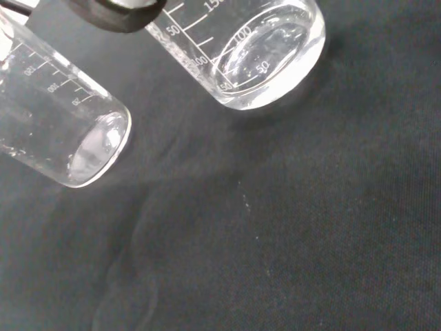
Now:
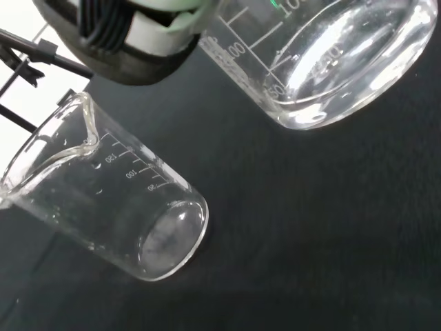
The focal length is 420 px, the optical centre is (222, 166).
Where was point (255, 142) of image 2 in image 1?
hidden
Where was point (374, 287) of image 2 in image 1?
[259, 156]
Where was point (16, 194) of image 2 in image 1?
out of view
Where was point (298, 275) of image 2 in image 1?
[201, 159]
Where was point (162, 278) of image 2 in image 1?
[88, 183]
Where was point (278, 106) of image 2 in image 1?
moved
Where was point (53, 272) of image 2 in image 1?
out of view
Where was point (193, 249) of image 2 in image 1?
[116, 154]
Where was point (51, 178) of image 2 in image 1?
out of view
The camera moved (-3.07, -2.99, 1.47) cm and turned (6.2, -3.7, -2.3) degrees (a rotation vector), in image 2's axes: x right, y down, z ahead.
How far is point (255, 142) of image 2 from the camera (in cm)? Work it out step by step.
In image 1: hidden, so can't triangulate
Depth ≈ 27.1 cm
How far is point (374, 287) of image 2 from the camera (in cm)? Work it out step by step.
In image 1: (259, 156)
Lens distortion: small
Without the rotation = (259, 156) rotated by (-6.2, 3.7, 2.3) degrees = (286, 204)
Shift in x = 286 − 374 = -88 px
Pixels from centre = 286 − 222 = 64 px
Depth = (focal length × move right − pixels from centre × move ahead) ÷ shift = (420 × (-3.07) − 64 × 1.47) ÷ (-88) = (-1289.4 − 94.08) ÷ (-88) = -1383.48 ÷ (-88) = 15.7 cm
